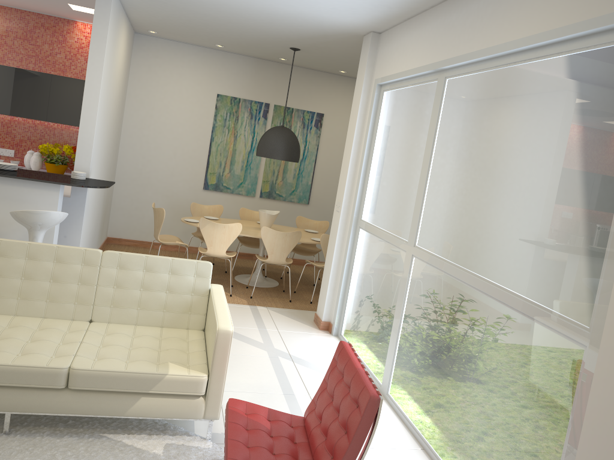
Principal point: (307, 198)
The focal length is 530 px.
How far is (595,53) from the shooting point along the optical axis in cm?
259

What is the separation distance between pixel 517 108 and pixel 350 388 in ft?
6.13

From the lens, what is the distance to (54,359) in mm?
3058

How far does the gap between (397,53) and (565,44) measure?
7.48 feet

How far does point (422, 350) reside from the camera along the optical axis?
12.6 ft

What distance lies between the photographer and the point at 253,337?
16.9ft

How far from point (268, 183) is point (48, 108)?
3343 mm

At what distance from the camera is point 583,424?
89.3 inches

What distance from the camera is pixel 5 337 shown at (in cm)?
325

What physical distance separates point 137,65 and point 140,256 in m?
4.91

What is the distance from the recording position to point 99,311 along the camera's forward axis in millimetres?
3704

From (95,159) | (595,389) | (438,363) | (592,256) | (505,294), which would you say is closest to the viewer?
(595,389)

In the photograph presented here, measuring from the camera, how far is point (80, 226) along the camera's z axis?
5.65 metres

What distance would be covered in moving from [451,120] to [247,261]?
5247 millimetres

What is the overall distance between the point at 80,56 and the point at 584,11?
701 centimetres

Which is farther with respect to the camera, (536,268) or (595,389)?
(536,268)

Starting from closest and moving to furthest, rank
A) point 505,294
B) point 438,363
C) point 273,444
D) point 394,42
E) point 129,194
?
1. point 273,444
2. point 505,294
3. point 438,363
4. point 394,42
5. point 129,194

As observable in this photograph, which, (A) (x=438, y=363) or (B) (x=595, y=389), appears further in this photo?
(A) (x=438, y=363)

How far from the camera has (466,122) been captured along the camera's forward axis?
368 centimetres

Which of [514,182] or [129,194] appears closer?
[514,182]

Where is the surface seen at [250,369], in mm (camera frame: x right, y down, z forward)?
(-470, 1422, 4404)

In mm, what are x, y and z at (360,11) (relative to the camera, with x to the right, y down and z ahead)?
(481, -1703, 4814)

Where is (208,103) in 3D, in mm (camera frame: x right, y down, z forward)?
(-1516, -1467, 8210)
